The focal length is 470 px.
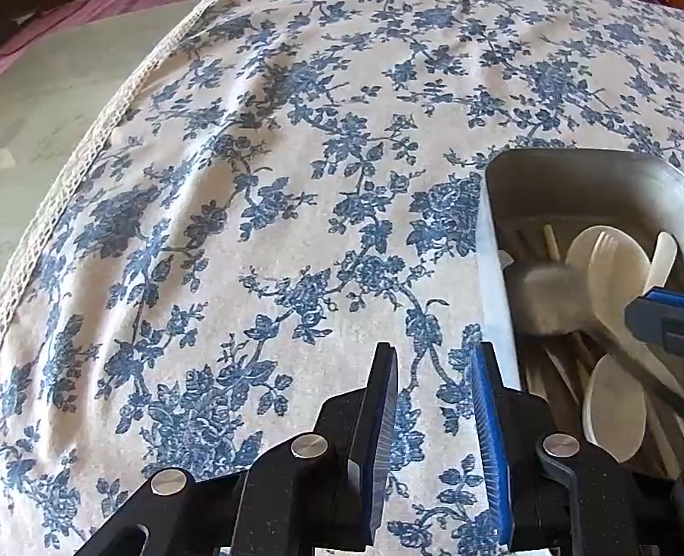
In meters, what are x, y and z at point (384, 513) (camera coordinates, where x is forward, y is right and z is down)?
(0.180, 0.014, 0.101)

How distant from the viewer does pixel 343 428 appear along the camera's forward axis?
0.092m

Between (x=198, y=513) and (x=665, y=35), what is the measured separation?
2.131 ft

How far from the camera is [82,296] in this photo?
10.52 inches

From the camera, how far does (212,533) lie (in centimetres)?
7.1

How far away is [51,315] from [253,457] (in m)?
0.171

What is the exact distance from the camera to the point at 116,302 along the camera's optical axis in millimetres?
263

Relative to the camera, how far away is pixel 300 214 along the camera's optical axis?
288 mm

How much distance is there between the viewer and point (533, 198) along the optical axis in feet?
0.800

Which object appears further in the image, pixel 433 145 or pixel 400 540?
pixel 433 145

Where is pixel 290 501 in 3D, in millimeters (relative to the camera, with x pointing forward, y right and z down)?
(70, -10, 36)

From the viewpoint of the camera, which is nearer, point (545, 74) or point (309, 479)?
point (309, 479)

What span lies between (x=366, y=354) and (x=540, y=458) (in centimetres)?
15.4

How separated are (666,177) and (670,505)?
222 mm

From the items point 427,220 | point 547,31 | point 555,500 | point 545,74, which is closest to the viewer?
point 555,500

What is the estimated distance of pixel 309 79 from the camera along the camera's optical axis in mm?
389

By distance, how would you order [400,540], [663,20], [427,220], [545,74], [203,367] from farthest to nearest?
[663,20] > [545,74] > [427,220] > [203,367] > [400,540]

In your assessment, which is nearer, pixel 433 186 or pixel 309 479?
pixel 309 479

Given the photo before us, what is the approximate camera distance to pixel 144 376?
0.767 feet

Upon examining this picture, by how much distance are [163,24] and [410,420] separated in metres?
0.589

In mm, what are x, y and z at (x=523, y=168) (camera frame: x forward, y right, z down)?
(230, 96, -58)

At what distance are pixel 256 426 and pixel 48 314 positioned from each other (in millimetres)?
170

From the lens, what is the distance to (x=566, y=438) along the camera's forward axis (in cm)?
7.7
